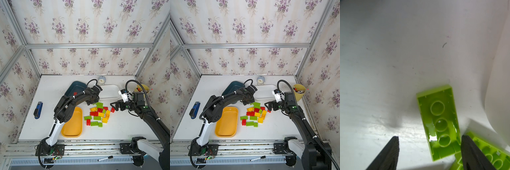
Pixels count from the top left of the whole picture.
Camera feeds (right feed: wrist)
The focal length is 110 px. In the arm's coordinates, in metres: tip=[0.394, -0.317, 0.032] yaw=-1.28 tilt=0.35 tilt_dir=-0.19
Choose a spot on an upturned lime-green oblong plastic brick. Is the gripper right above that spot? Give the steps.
Upturned lime-green oblong plastic brick: at (438, 121)
Going straight down, the gripper lands at: (428, 134)
Gap right in the image ~ 0.010 m
Gap up in the image ~ 0.012 m
Image right, in the arm's axes = (cos(yaw), sin(yaw)) = (cos(-1.28), sin(-1.28)) = (0.287, -0.958)
Image up, in the arm's axes = (-sin(yaw), cos(yaw)) = (0.958, 0.287)
Move = gap right * image right + gap up * image up = 0.010 * (0.287, -0.958) + 0.012 * (0.958, 0.287) = (0.014, -0.006) m
Target = tip + move = (0.394, -0.317) + (0.014, -0.006) = (0.408, -0.323) m
Length of the move = sqrt(0.014**2 + (-0.006)**2) = 0.015 m
Lined up (within 0.02 m)? 0.015 < 0.02, so yes
